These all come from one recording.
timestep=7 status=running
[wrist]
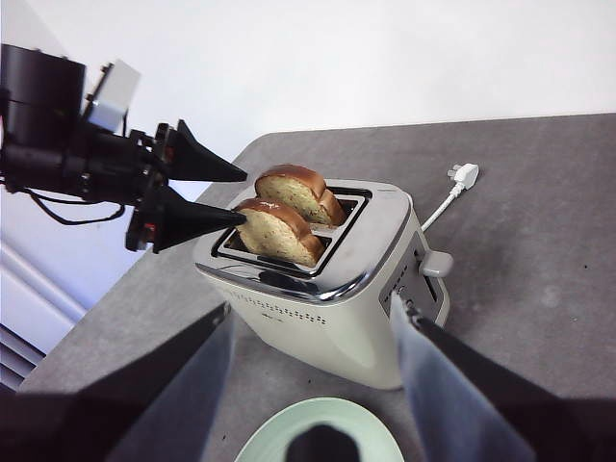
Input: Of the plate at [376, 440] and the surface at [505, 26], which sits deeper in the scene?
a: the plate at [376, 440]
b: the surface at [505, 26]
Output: b
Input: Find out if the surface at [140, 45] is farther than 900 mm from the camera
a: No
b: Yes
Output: b
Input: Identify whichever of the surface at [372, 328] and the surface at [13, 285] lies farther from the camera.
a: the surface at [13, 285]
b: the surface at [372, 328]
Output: a
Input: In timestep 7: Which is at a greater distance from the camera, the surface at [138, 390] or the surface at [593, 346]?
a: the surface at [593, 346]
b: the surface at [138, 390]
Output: a
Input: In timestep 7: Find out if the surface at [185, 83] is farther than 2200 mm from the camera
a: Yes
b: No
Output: b
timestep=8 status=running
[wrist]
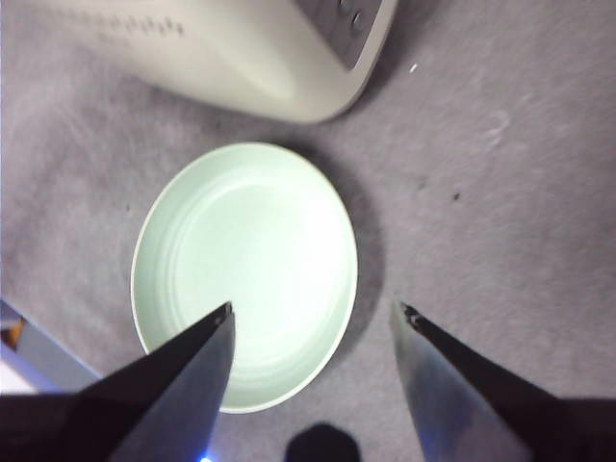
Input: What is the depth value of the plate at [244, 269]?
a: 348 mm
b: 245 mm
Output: a
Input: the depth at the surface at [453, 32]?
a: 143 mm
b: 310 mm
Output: b
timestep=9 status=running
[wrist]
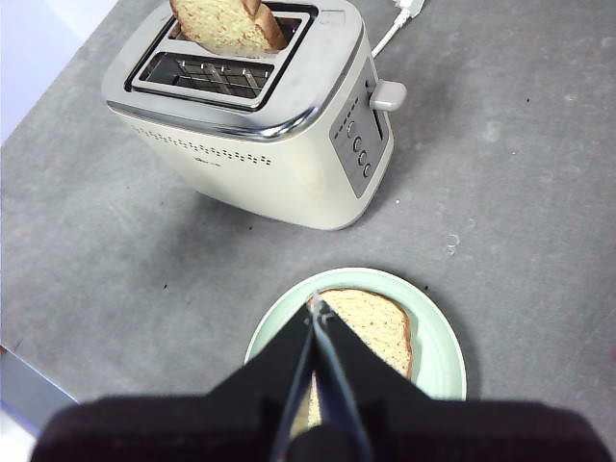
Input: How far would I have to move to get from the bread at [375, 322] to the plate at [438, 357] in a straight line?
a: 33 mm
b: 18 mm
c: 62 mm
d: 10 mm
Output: c
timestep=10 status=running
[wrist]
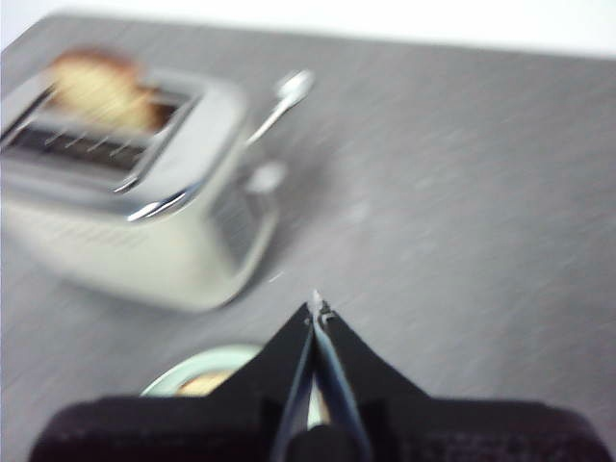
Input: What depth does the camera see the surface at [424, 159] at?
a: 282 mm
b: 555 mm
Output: b
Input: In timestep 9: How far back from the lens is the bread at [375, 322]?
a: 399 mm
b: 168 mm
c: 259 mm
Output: a
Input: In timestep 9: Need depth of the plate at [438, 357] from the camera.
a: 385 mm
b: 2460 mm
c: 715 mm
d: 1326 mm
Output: a
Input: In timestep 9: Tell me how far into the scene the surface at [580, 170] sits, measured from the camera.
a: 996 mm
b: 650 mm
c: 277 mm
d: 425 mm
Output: d
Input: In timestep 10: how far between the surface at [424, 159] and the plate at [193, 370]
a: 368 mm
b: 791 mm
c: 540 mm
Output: a
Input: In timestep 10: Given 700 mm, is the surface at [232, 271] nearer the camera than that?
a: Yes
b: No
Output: a
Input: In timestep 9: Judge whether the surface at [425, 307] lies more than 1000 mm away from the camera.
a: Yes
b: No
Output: b
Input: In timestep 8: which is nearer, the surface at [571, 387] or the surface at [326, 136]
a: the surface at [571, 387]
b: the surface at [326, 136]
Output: a
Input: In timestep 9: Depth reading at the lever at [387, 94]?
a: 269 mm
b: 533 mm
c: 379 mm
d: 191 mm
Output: c
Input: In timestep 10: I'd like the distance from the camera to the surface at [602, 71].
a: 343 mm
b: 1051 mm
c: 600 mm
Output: c
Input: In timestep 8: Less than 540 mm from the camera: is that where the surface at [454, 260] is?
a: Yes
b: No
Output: a
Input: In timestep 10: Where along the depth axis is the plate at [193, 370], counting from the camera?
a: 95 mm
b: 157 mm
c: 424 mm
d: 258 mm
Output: c
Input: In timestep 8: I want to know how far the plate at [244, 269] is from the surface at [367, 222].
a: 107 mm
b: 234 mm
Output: a
